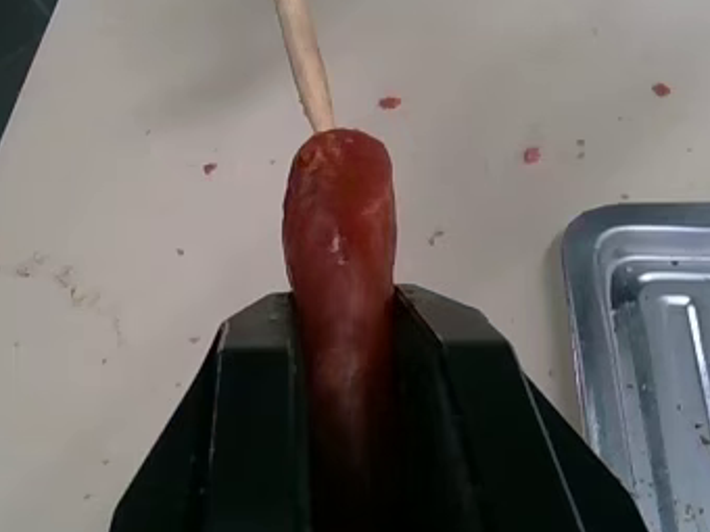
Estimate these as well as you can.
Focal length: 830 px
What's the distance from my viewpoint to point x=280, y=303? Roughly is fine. Roughly 9 centimetres.
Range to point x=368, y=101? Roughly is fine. Roughly 24 centimetres.
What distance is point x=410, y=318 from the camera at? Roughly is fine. Its depth is about 9 centimetres.
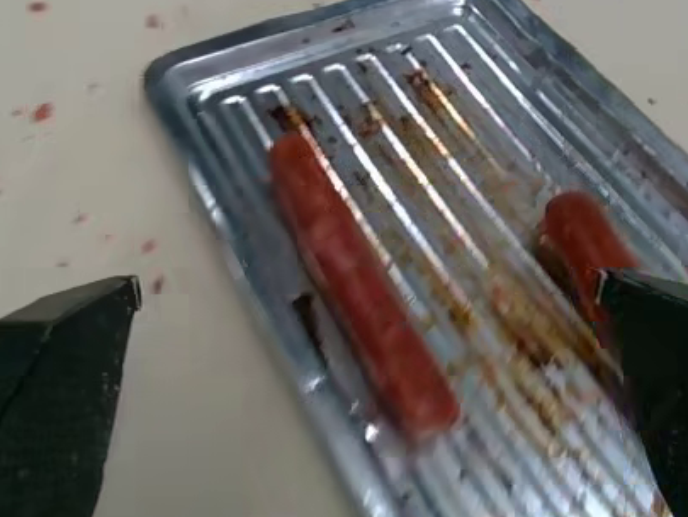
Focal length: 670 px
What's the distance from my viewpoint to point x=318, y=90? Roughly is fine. Roughly 24 centimetres.
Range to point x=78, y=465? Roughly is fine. Roughly 8 centimetres.
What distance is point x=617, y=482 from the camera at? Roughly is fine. Its depth is about 18 centimetres.
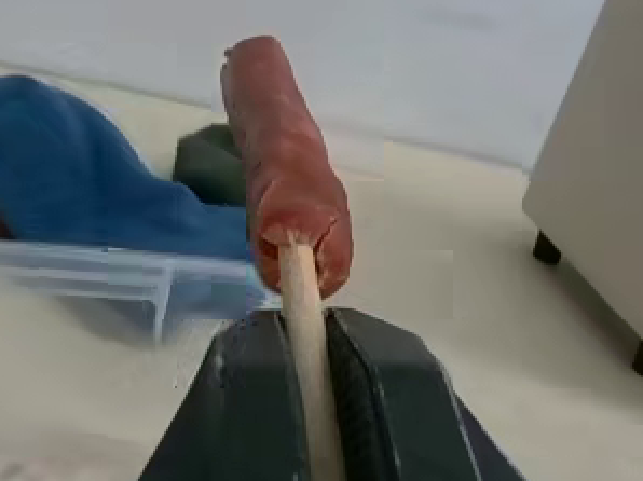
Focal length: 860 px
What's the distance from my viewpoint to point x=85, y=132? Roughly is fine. Roughly 35 centimetres.
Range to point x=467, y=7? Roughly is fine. Roughly 64 centimetres.
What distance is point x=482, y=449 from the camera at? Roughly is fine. Its depth is about 7 centimetres.
